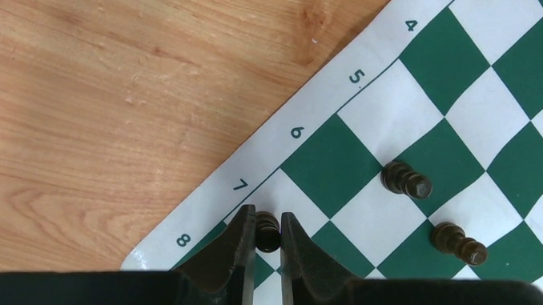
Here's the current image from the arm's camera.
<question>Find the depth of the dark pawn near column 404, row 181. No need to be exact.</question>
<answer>Roughly 0.15 meters</answer>
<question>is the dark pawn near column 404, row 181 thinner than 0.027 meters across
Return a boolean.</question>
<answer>True</answer>
